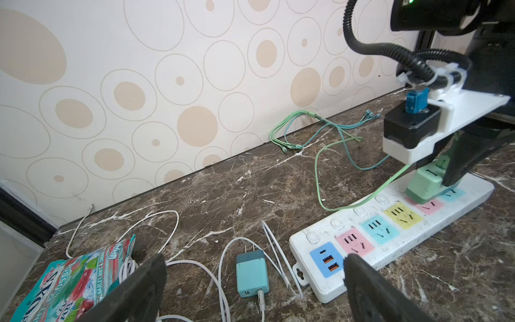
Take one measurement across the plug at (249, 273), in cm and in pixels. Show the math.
Physical size ≈ 4.2 cm
Opposite edges: (236, 276), (266, 271)
Apparent size = √((266 - 236)² + (276 - 271)²) = 30 px
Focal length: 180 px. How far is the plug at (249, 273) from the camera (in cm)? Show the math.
Depth = focal length × physical size / apparent size = 180 × 4.2 / 30 = 25.2 cm
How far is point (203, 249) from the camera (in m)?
0.310
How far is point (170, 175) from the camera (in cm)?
51.3
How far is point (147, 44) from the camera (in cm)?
36.9
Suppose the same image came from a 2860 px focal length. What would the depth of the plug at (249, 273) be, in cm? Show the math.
Depth = focal length × physical size / apparent size = 2860 × 4.2 / 30 = 400.4 cm
